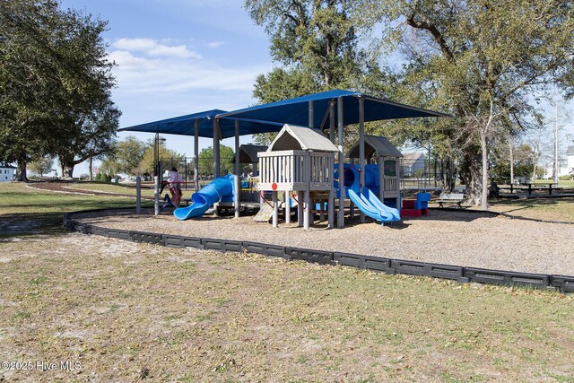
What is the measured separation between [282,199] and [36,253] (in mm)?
7551

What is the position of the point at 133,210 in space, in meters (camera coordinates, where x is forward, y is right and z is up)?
(19.31, -5.88, -0.72)

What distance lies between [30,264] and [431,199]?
21711 mm

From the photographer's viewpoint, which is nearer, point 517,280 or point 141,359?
point 141,359

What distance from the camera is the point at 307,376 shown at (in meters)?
3.78

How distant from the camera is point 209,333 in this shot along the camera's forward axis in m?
4.78

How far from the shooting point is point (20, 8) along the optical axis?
1323cm

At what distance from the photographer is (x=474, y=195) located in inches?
909

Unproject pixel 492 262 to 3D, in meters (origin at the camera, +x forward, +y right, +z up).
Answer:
(8.24, 3.36, -1.16)

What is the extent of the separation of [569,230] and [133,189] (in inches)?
1260

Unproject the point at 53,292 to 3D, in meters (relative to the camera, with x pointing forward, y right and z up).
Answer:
(6.37, -2.95, -1.28)

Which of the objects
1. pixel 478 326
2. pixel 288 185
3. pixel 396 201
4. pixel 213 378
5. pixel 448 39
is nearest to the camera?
pixel 213 378

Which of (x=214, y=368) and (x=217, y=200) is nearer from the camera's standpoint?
(x=214, y=368)

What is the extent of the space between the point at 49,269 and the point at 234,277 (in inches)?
117

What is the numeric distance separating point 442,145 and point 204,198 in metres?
10.7

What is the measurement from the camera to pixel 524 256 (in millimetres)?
8828

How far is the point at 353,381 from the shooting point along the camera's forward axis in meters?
3.67

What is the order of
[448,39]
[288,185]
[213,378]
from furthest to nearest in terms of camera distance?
[448,39]
[288,185]
[213,378]

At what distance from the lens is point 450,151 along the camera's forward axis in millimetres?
21109

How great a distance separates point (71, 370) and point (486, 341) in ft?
11.5

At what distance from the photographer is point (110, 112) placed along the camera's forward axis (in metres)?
46.2

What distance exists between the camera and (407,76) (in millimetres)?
22203

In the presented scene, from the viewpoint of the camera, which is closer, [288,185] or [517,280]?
[517,280]
